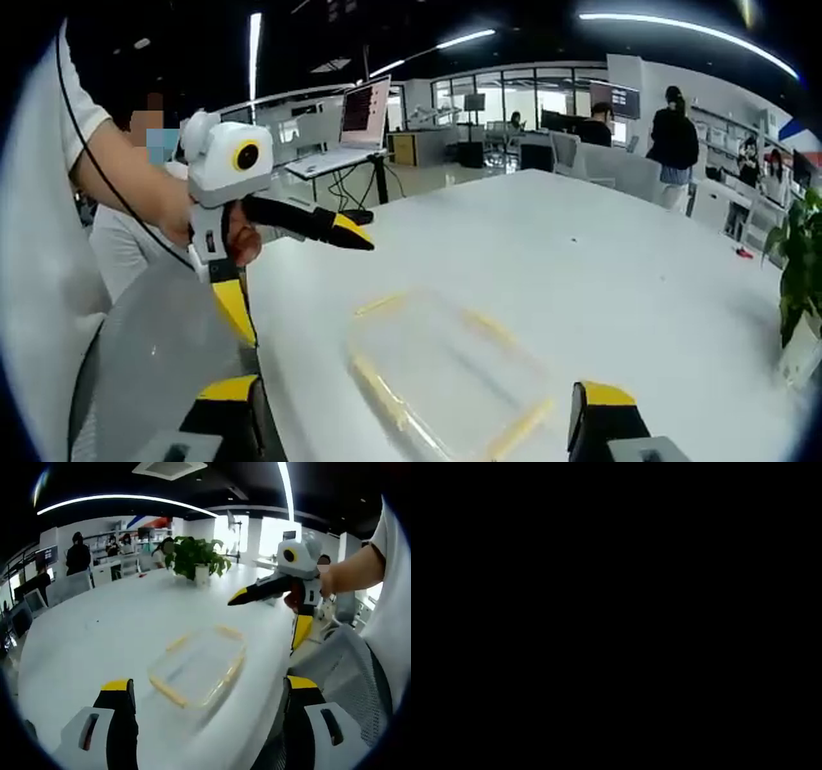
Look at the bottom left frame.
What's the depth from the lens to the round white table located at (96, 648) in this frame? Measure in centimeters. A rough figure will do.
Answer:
Looking through the camera, the round white table located at (96, 648) is about 28 centimeters away.
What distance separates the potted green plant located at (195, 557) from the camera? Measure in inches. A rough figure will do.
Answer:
Relative to the camera, the potted green plant located at (195, 557) sits at a depth of 26 inches.
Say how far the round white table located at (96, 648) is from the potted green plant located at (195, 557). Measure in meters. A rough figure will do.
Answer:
As the crow flies, the round white table located at (96, 648) to the potted green plant located at (195, 557) is 0.60 meters.
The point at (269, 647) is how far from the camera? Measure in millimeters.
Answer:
The z-distance from the camera to the point at (269, 647) is 339 millimeters.
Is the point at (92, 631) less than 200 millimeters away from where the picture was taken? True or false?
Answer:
False
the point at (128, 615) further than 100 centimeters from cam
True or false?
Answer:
False
